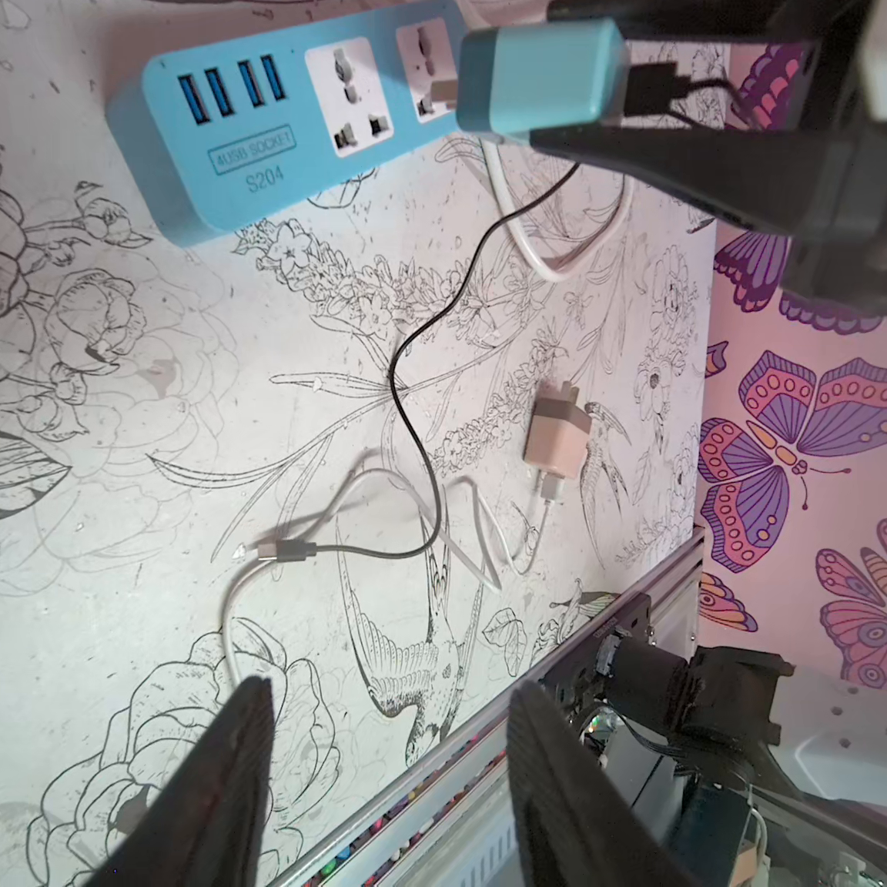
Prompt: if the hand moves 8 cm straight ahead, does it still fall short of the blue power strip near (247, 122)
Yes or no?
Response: yes

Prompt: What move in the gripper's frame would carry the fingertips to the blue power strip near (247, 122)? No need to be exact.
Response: It's 5 cm to the left, 9 cm up and 13 cm forward in the gripper's frame.

